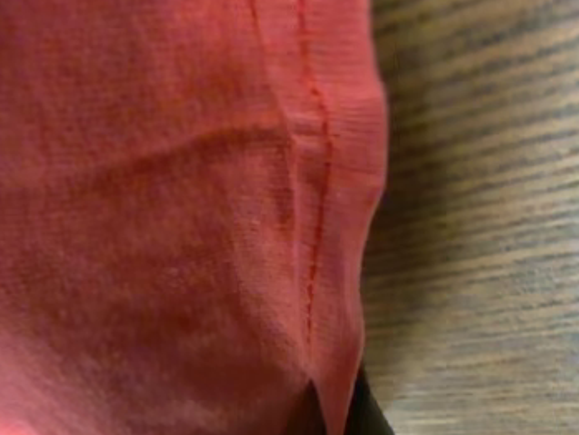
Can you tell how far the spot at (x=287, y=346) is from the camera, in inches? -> 3.5 in.
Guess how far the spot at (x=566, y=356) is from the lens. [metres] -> 0.076 m.
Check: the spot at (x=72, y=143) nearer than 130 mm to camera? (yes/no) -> Yes.
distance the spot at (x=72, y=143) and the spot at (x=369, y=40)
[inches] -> 1.8 in.
